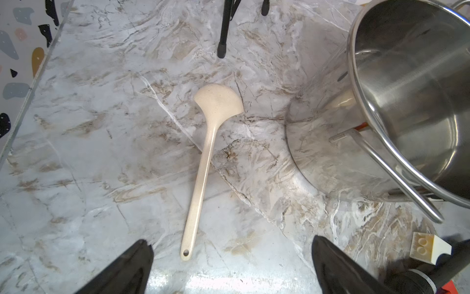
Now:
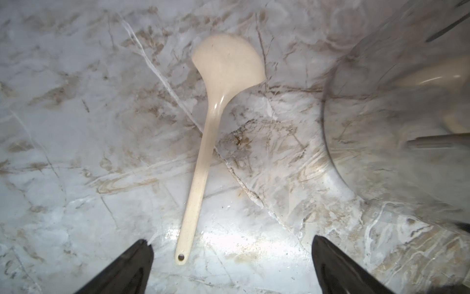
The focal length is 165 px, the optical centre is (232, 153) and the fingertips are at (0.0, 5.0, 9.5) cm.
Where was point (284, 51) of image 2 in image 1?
[255, 95]
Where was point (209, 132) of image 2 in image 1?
[208, 148]
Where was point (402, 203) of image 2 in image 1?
[351, 188]
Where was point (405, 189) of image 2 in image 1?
[350, 176]
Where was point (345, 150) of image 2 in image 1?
[304, 157]
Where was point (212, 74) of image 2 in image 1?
[209, 108]
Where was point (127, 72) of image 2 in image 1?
[143, 110]
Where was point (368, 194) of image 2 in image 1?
[326, 187]
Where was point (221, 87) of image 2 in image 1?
[216, 116]
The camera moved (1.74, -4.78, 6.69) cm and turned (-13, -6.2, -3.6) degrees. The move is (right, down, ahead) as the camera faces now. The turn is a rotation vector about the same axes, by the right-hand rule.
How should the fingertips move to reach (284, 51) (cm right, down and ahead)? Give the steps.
In image 1: (255, 95)
Lens distortion: small
Corrected for the turn = (255, 95) rotated by (13, 6.2, 3.6) degrees = (283, 49)
Parallax in y = 49 - 51 = -2 px, too small to triangulate
Estimated depth ≈ 23.2 cm
Right of the camera ≈ 7.4 cm
Down from the camera ≈ -13.4 cm
From the fingertips = (right, down, depth) - fingertips = (7.4, -13.4, 23.2) - (0.0, 5.0, 9.5) = (7.4, -18.4, 13.7) cm
Between the fingers? no
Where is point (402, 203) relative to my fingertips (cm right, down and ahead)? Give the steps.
In image 1: (351, 188)
Lens distortion: small
Corrected for the turn = (351, 188) rotated by (13, 6.2, 3.6) degrees = (375, 160)
Parallax in y = 160 - 203 = -43 px
Pixels from centre = 160 - 153 = 7 px
Depth = (focal length · move down - pixels from centre · move ahead) / parallax = (165 · (-4.78) - 7 · 6.69) / (-43) = (-788.7 - 46.83) / (-43) = -835.53 / (-43) = 19.4 cm
Right of the camera ≈ 20.1 cm
Down from the camera ≈ 5.5 cm
From the fingertips = (right, down, depth) - fingertips = (20.1, 5.5, 19.4) - (0.0, 5.0, 9.5) = (20.1, 0.5, 9.9) cm
Between the fingers? no
